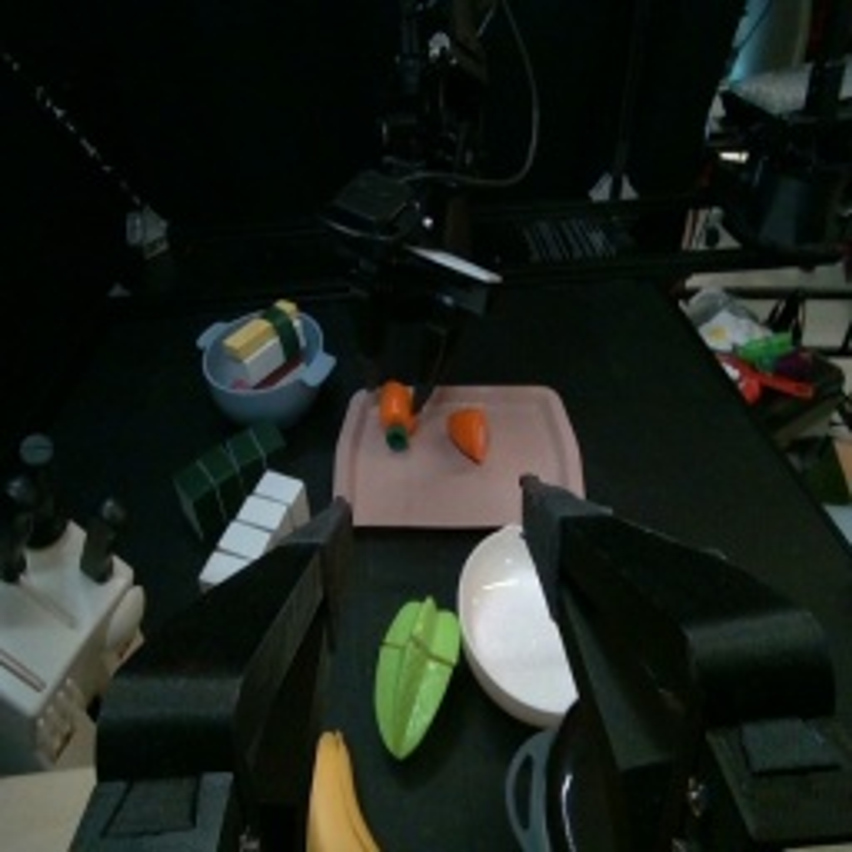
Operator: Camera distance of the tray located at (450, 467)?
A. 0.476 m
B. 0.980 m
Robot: A. 0.476 m
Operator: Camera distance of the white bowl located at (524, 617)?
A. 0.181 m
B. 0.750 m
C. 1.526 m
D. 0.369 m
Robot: D. 0.369 m
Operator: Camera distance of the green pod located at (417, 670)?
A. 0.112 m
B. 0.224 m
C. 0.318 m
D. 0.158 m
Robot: C. 0.318 m
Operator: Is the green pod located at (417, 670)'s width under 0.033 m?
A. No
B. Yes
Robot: A. No
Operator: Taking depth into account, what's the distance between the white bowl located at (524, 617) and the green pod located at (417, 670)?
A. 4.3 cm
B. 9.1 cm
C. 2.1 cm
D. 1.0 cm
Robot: B. 9.1 cm
